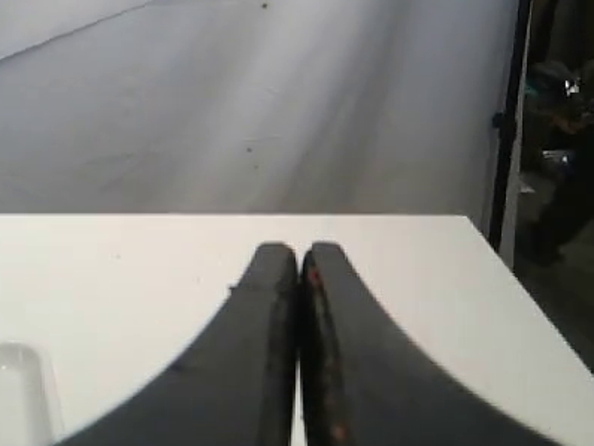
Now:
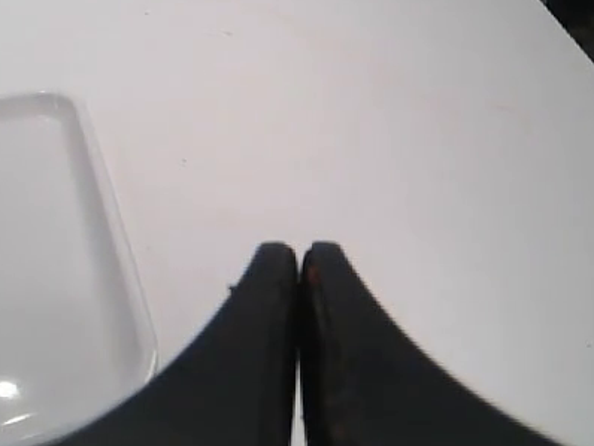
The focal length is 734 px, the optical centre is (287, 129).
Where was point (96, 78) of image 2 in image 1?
[63, 326]
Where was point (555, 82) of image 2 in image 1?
[512, 337]
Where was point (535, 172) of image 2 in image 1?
hidden
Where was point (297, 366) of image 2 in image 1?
on the gripper
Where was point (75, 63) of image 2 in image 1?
[43, 310]
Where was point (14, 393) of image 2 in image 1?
out of view
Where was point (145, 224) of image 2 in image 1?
out of view
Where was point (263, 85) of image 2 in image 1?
hidden
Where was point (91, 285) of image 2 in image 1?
out of view
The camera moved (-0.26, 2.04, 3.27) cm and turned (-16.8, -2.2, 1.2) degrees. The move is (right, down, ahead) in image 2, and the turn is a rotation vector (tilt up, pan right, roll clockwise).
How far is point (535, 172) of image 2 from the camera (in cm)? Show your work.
In image 1: hidden, so can't triangulate
Depth ≈ 44.9 cm
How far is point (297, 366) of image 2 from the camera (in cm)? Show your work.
In image 1: it moves with the camera, so can't triangulate
Depth ≈ 10.4 cm
